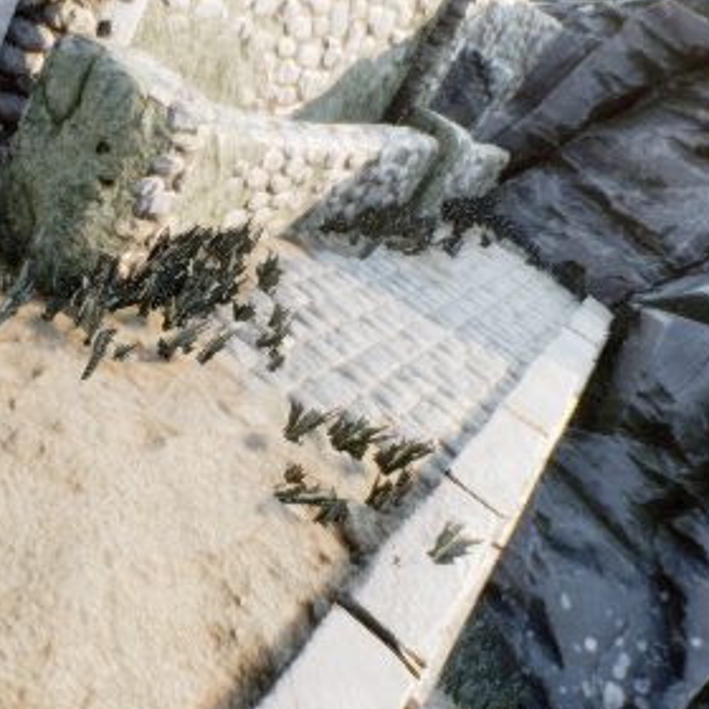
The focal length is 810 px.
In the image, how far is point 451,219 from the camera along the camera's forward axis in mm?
10528

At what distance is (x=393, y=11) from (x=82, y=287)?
5.26 metres

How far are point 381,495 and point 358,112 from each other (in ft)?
19.1

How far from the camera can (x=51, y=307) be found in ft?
12.1

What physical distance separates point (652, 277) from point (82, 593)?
350 inches

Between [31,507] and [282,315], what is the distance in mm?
2453

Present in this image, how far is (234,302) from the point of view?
15.7ft

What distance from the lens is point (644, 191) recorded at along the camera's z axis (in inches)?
444

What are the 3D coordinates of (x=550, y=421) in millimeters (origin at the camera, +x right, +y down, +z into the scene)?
(1281, 417, 5946)

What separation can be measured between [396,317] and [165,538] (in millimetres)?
3736

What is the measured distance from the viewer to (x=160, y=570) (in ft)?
9.42

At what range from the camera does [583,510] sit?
9.26m

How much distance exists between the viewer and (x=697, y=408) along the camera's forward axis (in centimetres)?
930

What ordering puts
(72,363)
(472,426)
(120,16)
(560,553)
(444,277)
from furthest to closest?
(560,553) → (444,277) → (472,426) → (120,16) → (72,363)

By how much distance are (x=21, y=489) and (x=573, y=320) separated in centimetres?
712

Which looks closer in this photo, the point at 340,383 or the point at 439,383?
the point at 340,383

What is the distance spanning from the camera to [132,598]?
270cm

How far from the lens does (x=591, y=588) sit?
30.0ft

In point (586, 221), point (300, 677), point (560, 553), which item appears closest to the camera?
point (300, 677)

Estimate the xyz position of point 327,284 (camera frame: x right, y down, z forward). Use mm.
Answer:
(-239, -559, 6277)

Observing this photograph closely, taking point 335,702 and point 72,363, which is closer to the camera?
point 335,702

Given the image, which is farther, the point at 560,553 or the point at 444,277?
the point at 560,553

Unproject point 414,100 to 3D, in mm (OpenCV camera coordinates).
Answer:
(645, -2978, 9356)
